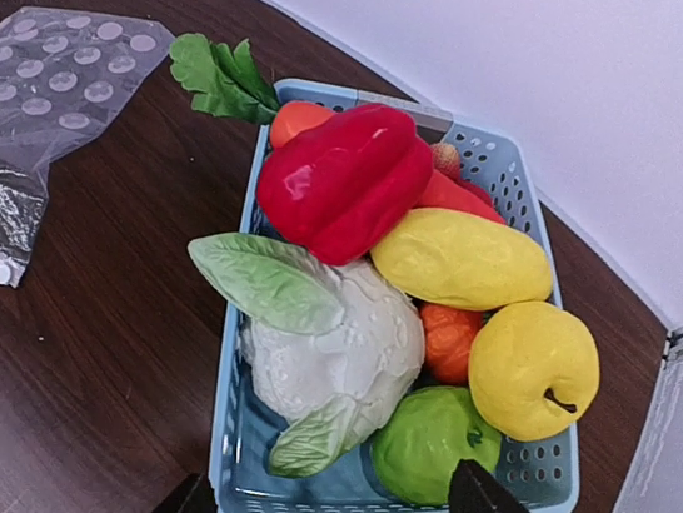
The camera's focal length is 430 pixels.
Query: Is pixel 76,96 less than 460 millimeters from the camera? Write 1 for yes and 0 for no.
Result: 1
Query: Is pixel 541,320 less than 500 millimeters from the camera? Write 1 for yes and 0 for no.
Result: 1
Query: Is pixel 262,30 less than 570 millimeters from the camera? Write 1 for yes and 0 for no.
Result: 1
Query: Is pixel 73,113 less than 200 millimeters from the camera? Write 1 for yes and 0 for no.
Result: 0
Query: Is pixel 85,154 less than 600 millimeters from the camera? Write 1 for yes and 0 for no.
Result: 1
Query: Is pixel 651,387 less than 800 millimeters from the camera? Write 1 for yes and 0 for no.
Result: 1
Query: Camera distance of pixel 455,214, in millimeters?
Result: 235 millimeters.
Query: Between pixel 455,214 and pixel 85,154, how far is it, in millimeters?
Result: 307 millimeters.
